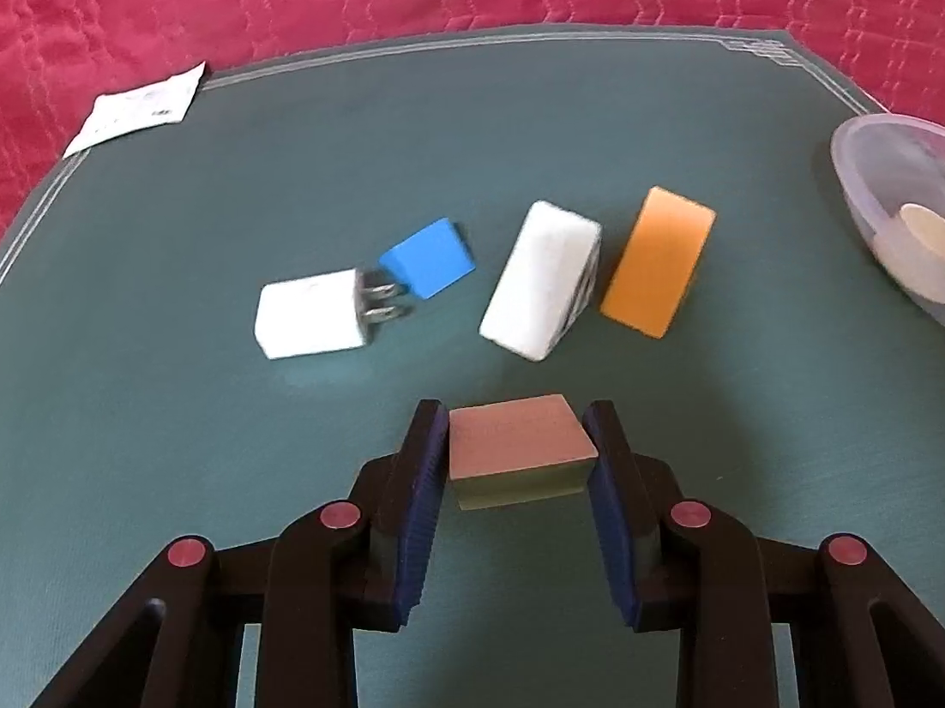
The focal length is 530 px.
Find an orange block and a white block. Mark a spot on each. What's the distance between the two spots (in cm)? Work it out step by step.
Orange block: pixel (656, 262), depth ≈ 21.4 cm
White block: pixel (538, 279), depth ≈ 20.7 cm
Difference in the image plane ≈ 5.0 cm
Depth difference = 21.4 - 20.7 = 0.7 cm
Total distance = √(difference in the image plane² + depth difference²) = √(5.0² + 0.7²) = 5.0 cm
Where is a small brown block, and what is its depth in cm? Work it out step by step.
Pixel: (521, 446)
Edges: (449, 462), (592, 441)
Size in pixels = √((592 - 449)² + (462 - 441)²) = 145 px
Actual size ≈ 2.9 cm
Depth = focal length × actual size / size in pixels = 530 × 2.9 / 145 = 10.6 cm
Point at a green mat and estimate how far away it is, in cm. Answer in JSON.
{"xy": [173, 446], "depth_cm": 17.2}
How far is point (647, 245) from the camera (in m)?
0.216
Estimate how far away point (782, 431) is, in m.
0.179
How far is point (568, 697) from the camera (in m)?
0.117
